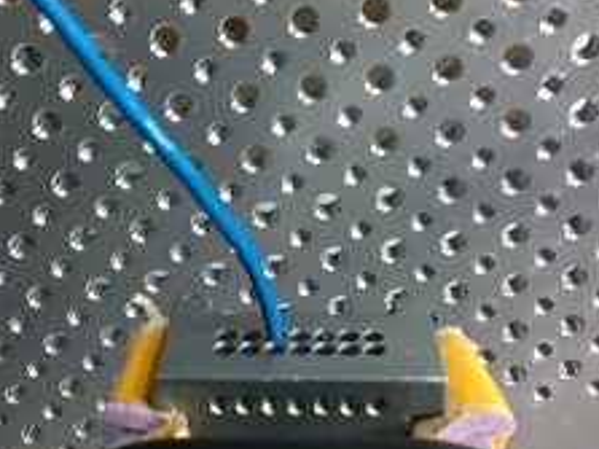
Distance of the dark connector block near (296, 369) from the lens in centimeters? 11.5 centimeters
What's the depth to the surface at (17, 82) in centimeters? 23.6 centimeters
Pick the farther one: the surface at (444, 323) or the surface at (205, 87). the surface at (444, 323)
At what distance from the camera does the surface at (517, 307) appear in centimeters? 28.3 centimeters
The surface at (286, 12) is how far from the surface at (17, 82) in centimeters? 8.1 centimeters
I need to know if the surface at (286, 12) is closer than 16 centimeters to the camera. nope
